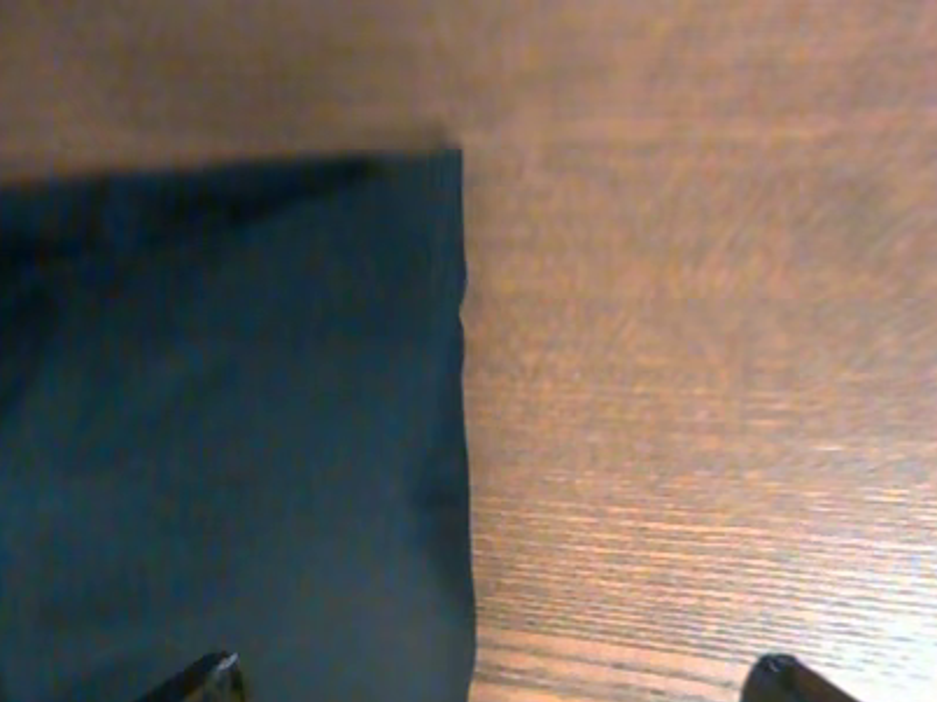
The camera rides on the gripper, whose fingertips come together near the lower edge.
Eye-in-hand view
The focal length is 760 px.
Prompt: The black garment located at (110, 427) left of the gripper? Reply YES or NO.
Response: YES

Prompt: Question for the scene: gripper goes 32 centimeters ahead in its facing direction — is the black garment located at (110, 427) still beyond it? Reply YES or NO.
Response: NO

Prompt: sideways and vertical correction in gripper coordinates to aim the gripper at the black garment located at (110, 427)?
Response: left: 11.8 centimeters; down: 2.7 centimeters

